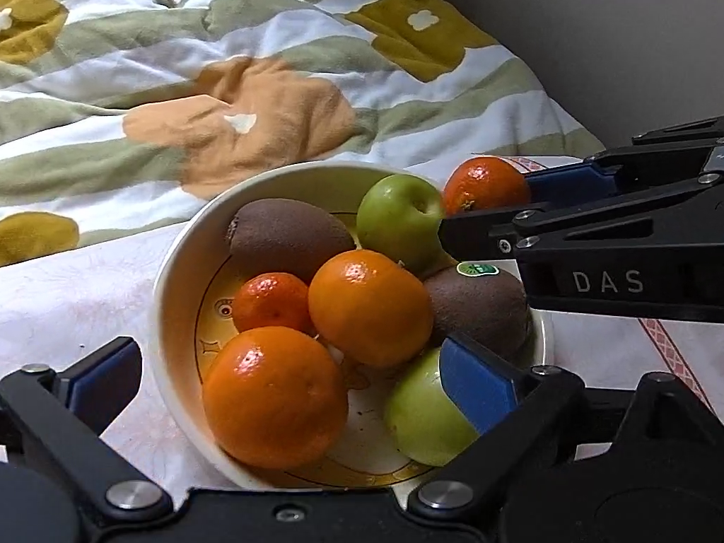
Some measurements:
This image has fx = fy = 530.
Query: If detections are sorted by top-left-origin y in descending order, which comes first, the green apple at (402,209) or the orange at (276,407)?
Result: The orange.
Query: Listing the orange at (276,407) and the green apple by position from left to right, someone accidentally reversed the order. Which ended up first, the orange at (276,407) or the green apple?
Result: The green apple.
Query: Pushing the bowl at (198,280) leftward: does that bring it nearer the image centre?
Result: No.
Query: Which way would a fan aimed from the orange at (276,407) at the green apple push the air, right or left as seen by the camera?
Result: Right.
